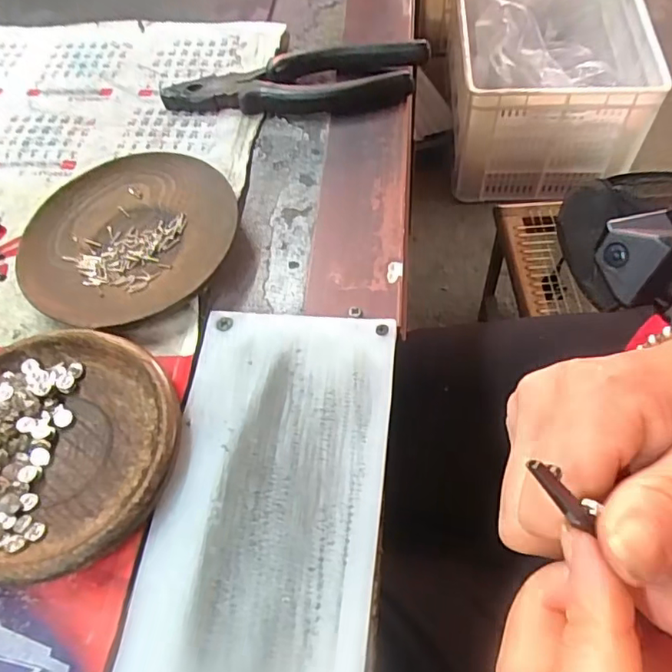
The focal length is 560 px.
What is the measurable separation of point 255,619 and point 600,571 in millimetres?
132

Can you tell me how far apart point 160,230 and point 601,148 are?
3.281ft

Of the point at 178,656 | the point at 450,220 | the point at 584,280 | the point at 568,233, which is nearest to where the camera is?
the point at 178,656

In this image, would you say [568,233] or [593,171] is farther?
[593,171]

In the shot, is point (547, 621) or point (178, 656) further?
point (178, 656)

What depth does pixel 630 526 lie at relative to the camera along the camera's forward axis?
13.0 cm

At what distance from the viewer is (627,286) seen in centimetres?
25.0

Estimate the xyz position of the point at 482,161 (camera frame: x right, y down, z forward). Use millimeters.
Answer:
(286, -338, 1097)

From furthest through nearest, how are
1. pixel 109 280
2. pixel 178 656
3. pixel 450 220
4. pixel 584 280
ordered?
pixel 450 220 > pixel 584 280 > pixel 109 280 > pixel 178 656

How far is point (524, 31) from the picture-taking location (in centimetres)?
103.0

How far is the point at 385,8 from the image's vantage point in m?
0.424

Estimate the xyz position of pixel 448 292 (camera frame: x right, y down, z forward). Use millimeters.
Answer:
(215, -81, 1068)

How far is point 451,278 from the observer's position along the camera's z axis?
1.089 meters

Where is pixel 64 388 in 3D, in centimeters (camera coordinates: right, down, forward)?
(-12.7, 2.5, 26.9)

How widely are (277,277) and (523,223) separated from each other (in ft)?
1.774

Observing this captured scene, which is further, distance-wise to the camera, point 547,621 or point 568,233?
point 568,233

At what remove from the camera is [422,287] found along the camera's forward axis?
107.0cm

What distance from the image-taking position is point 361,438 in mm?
243

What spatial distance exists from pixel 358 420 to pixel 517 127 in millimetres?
941

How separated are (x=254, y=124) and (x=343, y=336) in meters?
0.175

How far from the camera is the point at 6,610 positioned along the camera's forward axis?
229 millimetres

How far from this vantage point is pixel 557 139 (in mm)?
1052

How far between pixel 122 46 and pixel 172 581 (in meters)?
0.382
